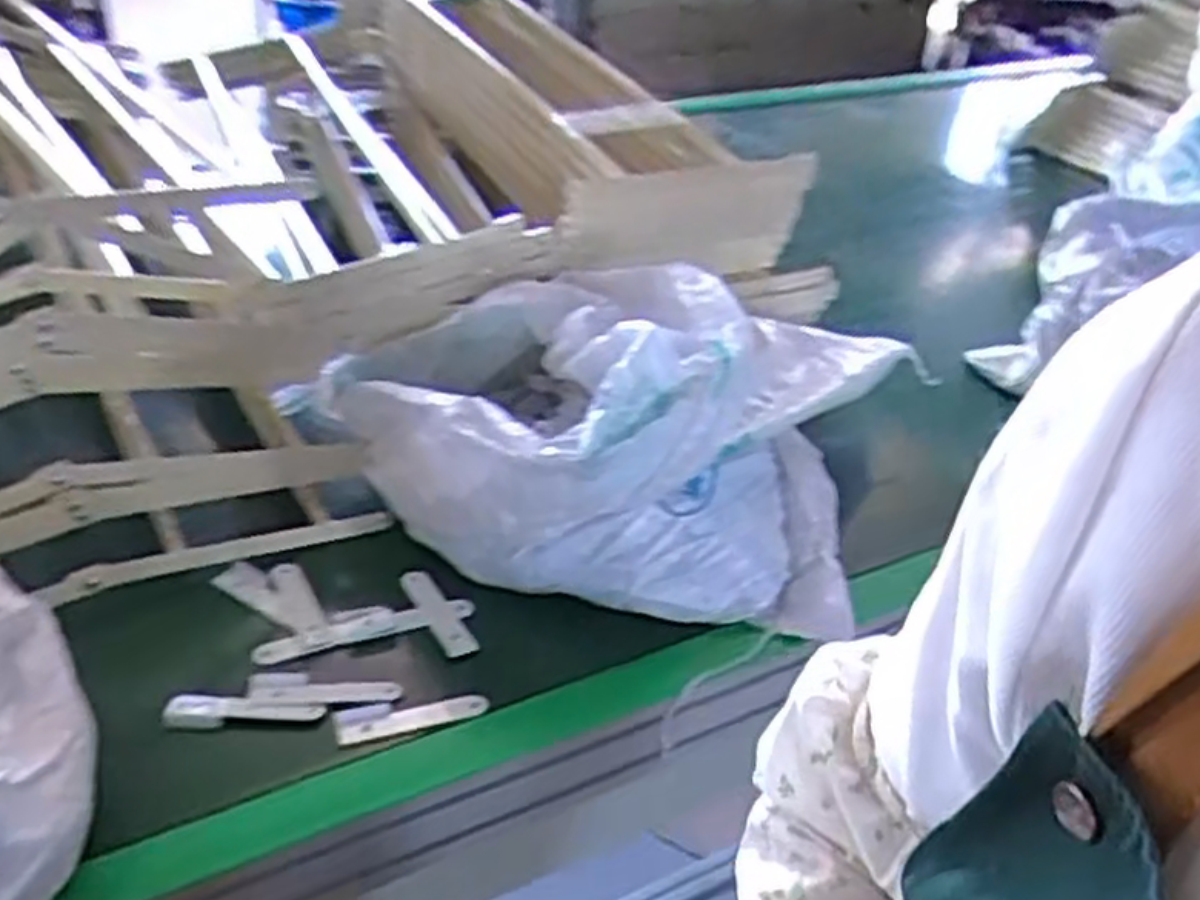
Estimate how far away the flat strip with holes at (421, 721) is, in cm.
72.0
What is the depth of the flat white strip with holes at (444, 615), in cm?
79.2
